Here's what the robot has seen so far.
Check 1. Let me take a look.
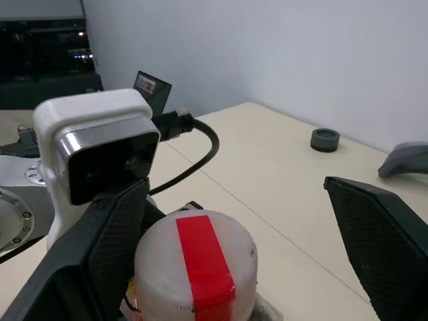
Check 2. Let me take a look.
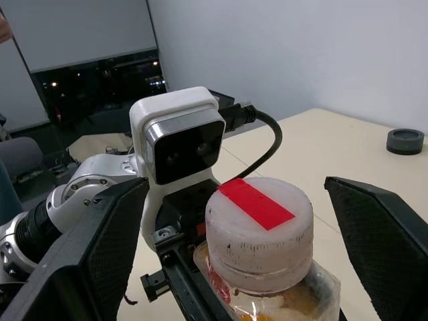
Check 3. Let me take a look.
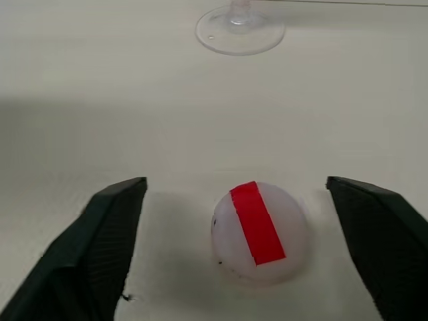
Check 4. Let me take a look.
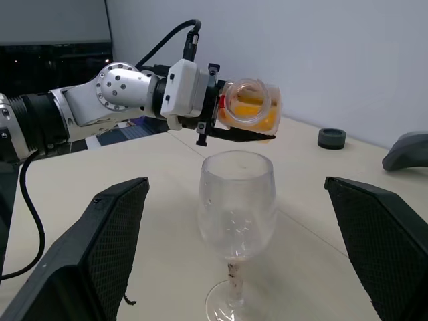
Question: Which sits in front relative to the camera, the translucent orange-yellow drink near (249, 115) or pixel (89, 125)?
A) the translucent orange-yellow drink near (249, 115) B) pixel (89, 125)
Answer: A

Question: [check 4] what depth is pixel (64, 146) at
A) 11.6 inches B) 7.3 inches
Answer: A

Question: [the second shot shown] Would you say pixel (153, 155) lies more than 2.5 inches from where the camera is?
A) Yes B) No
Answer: A

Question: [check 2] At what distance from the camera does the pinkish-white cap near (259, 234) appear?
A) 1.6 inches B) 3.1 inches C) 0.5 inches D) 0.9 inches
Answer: B

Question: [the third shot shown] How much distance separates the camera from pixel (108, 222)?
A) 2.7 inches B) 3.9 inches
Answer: A

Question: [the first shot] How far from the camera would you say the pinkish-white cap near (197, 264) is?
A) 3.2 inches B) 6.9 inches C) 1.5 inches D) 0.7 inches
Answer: A

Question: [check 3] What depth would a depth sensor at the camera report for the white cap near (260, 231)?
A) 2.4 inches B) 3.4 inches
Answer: B

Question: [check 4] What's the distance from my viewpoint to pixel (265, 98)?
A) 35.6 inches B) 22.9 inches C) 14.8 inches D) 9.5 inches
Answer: D

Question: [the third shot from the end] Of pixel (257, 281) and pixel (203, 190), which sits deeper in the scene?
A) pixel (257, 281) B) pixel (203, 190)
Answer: B

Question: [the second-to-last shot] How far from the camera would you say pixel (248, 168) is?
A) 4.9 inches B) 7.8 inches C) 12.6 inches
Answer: A

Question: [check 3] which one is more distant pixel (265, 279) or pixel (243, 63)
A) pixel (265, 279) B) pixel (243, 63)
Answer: B

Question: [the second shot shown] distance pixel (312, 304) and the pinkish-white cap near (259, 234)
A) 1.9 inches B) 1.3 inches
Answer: B

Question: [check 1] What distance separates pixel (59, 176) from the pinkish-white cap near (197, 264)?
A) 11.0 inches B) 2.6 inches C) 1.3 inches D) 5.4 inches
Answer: B

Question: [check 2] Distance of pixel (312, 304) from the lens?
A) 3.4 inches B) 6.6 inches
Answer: A

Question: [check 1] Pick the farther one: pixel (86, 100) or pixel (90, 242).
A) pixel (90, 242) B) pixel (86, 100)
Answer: B

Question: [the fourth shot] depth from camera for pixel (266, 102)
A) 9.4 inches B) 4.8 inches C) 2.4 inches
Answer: A

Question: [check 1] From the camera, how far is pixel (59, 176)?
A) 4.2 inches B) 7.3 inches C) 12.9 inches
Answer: A

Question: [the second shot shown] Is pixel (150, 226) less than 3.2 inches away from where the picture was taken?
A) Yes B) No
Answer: B

